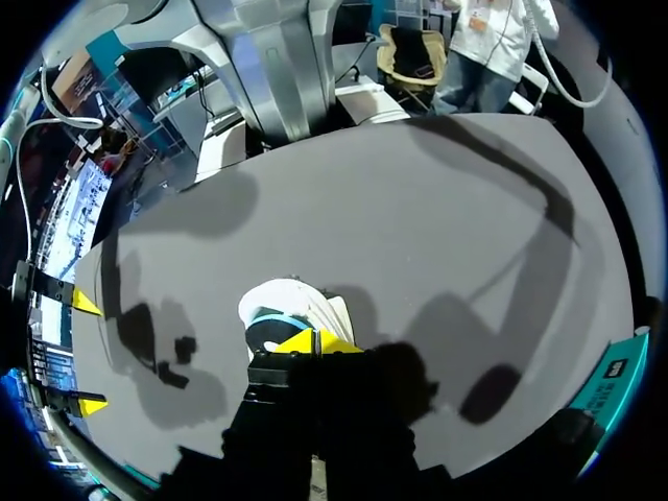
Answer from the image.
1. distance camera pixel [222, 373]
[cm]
I'd estimate 23.1 cm.
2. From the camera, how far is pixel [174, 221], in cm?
Roughly 33.8 cm.
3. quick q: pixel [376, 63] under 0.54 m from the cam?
No
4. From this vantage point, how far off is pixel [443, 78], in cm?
It's about 72.1 cm away.
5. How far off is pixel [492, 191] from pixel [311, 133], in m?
Straight line: 0.578 m.
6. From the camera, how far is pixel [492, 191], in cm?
It's roughly 27.2 cm from the lens.
